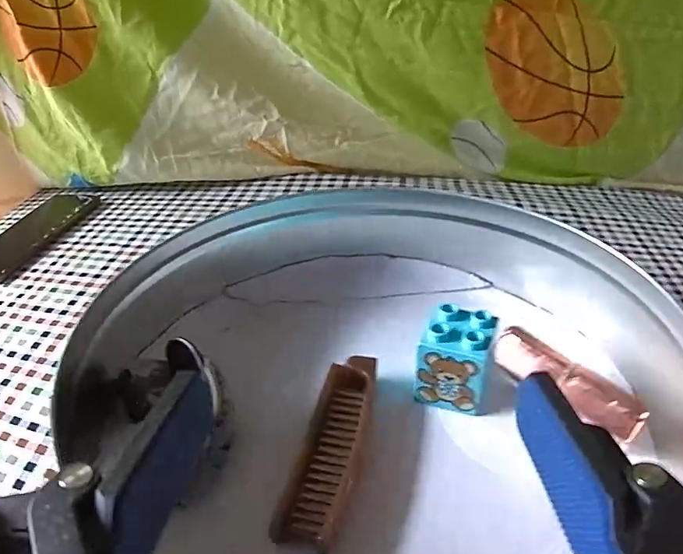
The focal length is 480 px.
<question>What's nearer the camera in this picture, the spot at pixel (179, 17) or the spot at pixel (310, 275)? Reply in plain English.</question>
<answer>The spot at pixel (310, 275), by the look of it.</answer>
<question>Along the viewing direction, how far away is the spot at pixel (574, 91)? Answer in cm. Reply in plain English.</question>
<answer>The camera is 39.3 cm from the spot at pixel (574, 91).</answer>
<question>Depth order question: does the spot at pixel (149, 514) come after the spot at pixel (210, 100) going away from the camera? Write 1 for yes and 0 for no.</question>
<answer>0</answer>
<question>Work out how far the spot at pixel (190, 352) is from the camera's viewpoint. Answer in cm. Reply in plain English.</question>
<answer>The depth is 19.0 cm.</answer>
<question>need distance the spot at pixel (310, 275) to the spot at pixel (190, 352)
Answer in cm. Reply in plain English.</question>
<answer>I get 12.3 cm.</answer>
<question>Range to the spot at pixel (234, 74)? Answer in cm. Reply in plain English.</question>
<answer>About 41.8 cm.</answer>
